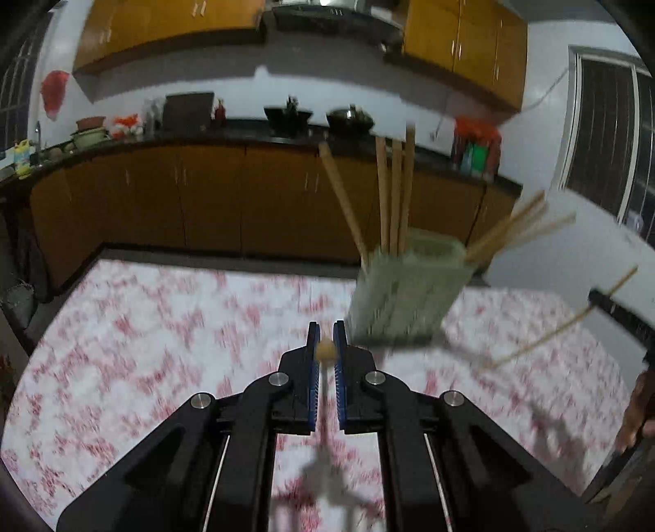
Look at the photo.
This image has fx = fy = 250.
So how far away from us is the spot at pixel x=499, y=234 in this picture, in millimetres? I'd say 225 millimetres.
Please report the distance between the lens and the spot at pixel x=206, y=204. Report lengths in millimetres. Somewhere near 1329 millimetres.
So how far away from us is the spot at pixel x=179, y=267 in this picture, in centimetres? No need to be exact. It's about 139 centimetres away.
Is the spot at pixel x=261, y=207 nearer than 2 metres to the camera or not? Yes.
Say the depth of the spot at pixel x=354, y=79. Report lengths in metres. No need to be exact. Roughly 1.49 metres from the viewpoint.
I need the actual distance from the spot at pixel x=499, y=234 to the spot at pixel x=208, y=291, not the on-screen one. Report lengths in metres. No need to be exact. roughly 0.40 metres
